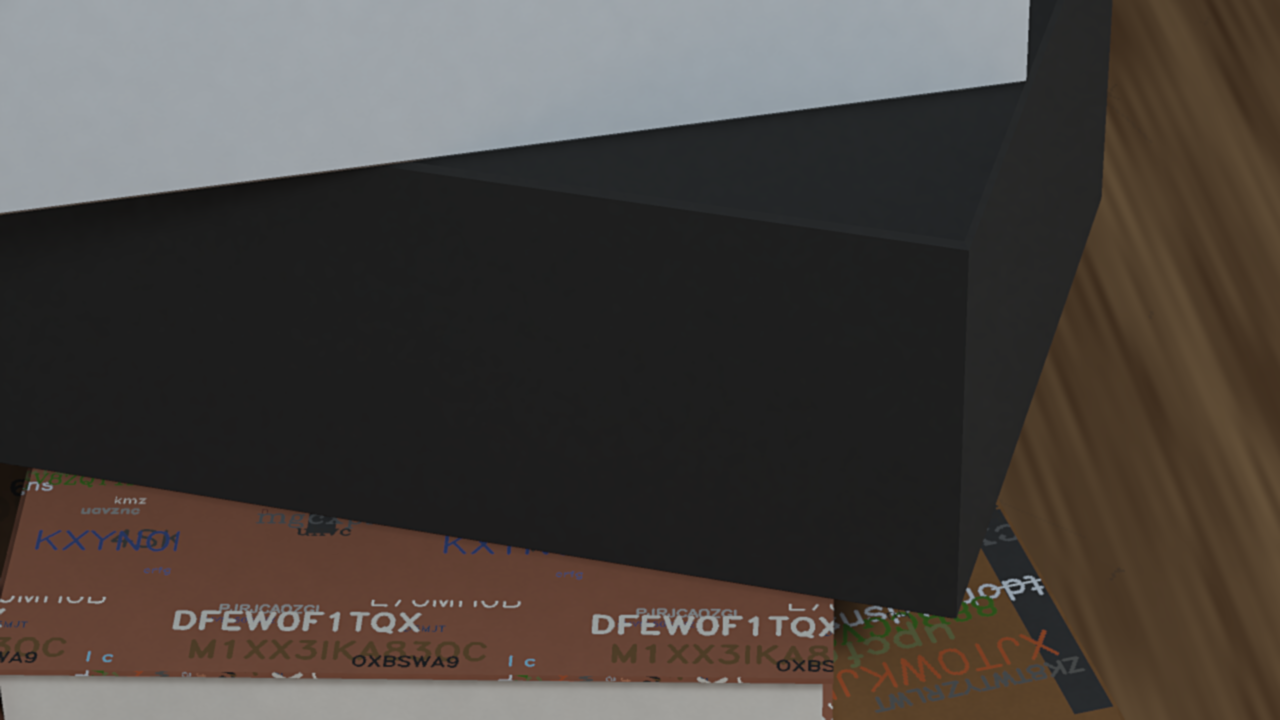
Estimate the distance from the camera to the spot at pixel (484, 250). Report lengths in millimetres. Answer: I'd say 587 mm.
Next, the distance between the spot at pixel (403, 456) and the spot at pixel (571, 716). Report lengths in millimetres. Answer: I'd say 44 mm.
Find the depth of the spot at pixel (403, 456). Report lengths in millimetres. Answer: 612 mm or so.
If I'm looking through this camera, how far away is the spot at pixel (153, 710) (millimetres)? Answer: Maybe 603 mm.
